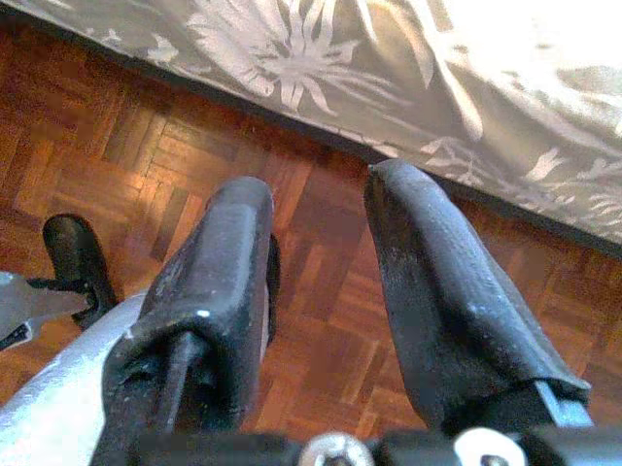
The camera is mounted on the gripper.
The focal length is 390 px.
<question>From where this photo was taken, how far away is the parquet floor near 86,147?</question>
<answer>About 65.1 centimeters.</answer>
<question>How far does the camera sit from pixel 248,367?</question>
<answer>About 6.8 centimeters.</answer>
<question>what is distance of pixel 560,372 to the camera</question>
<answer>About 6.3 centimeters.</answer>
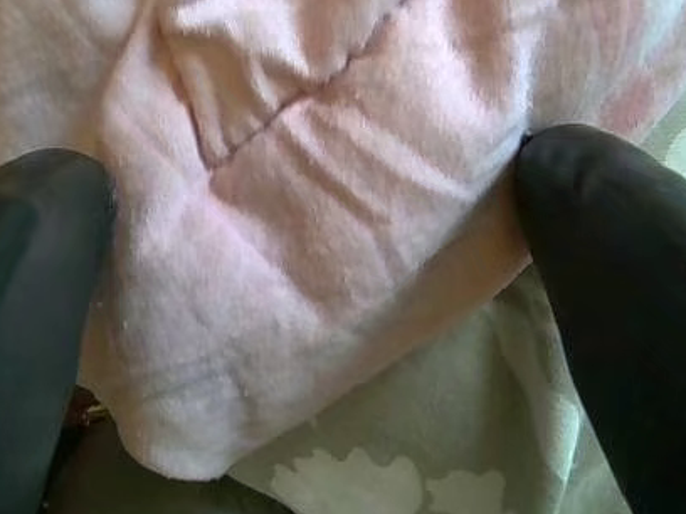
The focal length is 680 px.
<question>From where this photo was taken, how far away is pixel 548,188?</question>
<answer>About 9.0 centimeters.</answer>
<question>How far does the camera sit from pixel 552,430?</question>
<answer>About 11.7 centimeters.</answer>
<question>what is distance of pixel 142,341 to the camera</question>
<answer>About 9.7 centimeters.</answer>
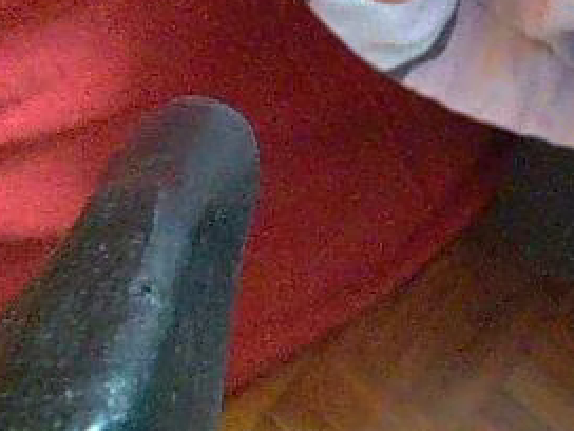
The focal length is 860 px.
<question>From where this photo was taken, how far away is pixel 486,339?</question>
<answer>About 65.8 centimeters.</answer>
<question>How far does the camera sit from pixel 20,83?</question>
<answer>About 29.8 centimeters.</answer>
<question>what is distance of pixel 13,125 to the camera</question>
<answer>About 31.1 centimeters.</answer>
